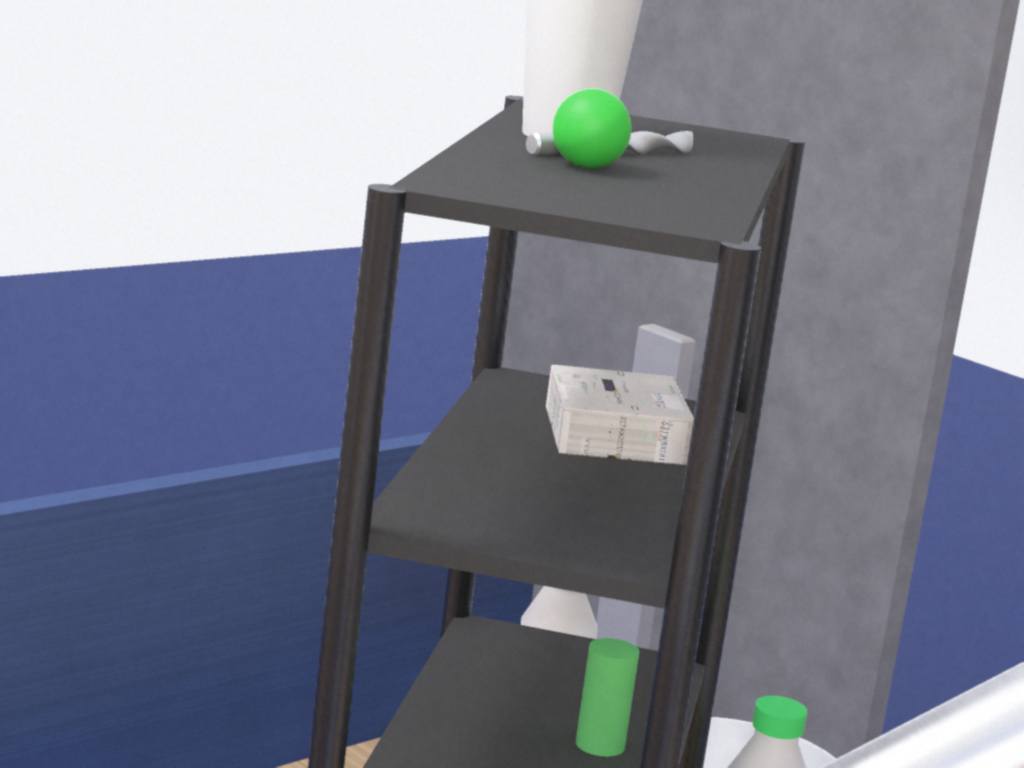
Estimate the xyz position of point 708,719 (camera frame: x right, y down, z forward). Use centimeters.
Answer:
(12.4, 21.2, 132.5)

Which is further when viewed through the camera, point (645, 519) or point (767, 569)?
point (767, 569)

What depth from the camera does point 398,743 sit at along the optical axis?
115.9cm

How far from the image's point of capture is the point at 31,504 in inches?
55.93

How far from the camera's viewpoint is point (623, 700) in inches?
45.98

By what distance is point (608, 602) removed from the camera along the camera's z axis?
10.875ft

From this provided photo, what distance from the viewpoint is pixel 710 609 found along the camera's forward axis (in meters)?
1.302

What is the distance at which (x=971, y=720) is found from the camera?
0.773 m

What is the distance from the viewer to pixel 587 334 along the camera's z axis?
3535 millimetres

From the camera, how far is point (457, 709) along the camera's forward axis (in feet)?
3.968

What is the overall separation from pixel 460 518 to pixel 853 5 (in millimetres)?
2181

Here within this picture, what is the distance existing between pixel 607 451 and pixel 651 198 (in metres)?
0.192

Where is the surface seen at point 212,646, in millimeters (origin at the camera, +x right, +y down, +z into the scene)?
(-222, 195, 1557)

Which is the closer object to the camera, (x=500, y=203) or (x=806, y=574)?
(x=500, y=203)

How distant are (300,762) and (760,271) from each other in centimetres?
51.9

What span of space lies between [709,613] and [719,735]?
0.828 ft

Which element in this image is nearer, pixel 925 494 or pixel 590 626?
pixel 590 626
